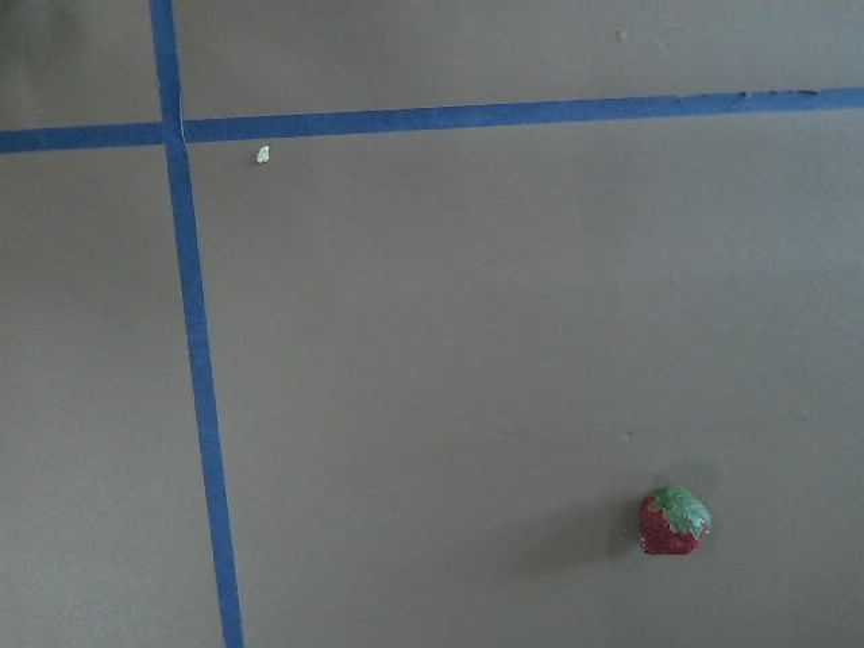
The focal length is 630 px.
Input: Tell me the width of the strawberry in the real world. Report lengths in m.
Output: Approx. 0.033 m.
